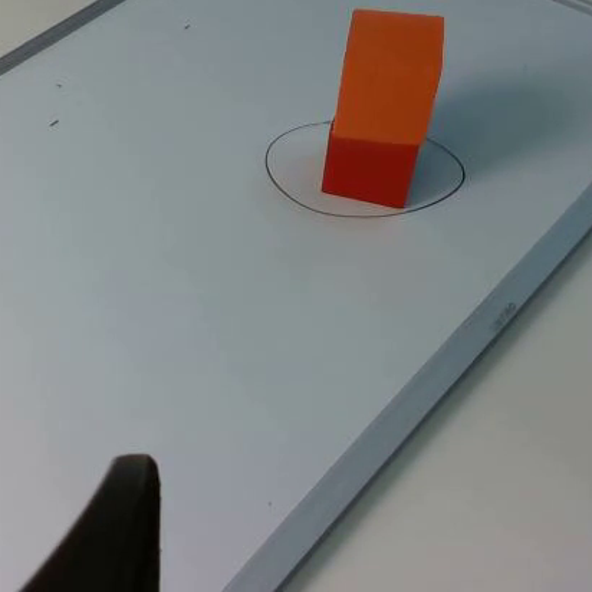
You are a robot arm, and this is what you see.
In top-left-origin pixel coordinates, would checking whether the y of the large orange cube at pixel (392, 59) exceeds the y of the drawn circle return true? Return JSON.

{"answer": "no"}

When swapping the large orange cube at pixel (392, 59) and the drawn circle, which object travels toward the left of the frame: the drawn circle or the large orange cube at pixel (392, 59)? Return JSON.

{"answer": "the large orange cube"}

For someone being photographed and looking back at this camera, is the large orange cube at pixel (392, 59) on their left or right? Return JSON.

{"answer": "left"}

